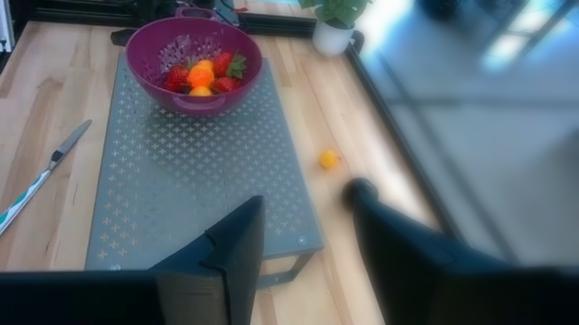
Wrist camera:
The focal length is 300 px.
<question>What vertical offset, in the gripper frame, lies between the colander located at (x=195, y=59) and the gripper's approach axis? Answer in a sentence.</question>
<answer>In the wrist view, the vertical jog that puts the tool tip in line with the colander located at (x=195, y=59) is 4.5 cm up.</answer>
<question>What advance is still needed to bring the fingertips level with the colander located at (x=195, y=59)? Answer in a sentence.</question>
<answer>To be level with the colander located at (x=195, y=59), the gripper must still advance 31.6 cm.</answer>
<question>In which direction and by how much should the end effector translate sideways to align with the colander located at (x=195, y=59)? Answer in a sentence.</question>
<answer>Laterally, the colander located at (x=195, y=59) lies away from the gripper tips by 13.3 cm to the left.</answer>
